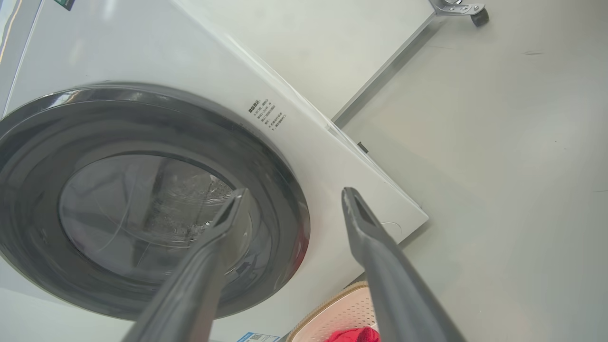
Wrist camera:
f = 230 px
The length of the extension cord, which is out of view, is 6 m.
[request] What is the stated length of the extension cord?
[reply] The stated length of the extension cord is 6 m.
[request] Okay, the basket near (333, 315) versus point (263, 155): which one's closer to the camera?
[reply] Point (263, 155).
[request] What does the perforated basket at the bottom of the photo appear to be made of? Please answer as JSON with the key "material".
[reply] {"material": "plastic"}
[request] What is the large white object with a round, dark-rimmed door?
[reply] It is a front-loading washing machine.
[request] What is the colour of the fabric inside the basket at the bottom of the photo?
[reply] Bright pinkish red
